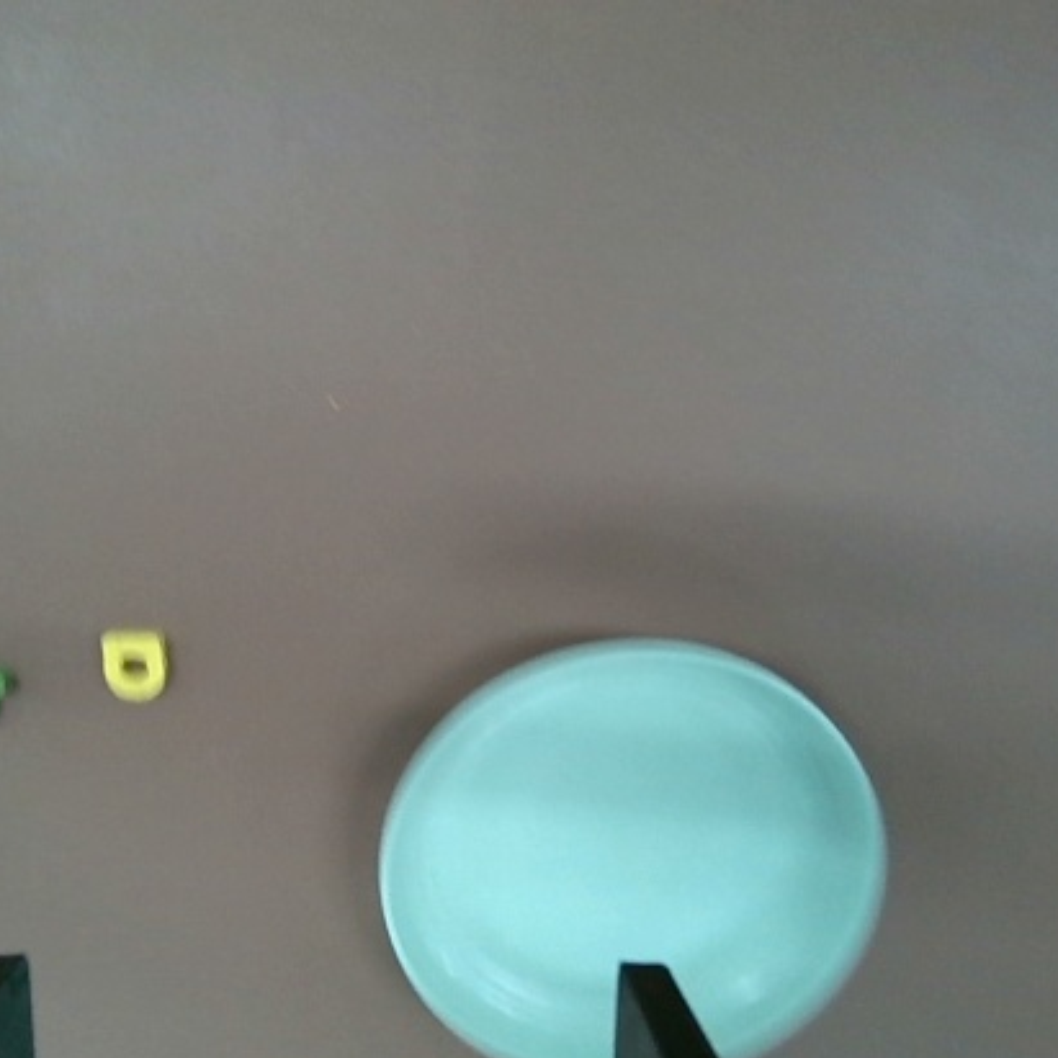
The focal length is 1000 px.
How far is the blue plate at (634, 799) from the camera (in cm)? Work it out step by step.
Physical size ≈ 19.7 cm
Edges: (385, 903), (879, 815)
Size in pixels = √((879 − 385)² + (903 − 815)²) = 502 px
Distance from the camera = focal length × physical size ÷ size in pixels = 1000 × 19.7 ÷ 502 = 39.2 cm
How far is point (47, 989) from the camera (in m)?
0.45
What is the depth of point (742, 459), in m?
0.37
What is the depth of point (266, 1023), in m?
0.45
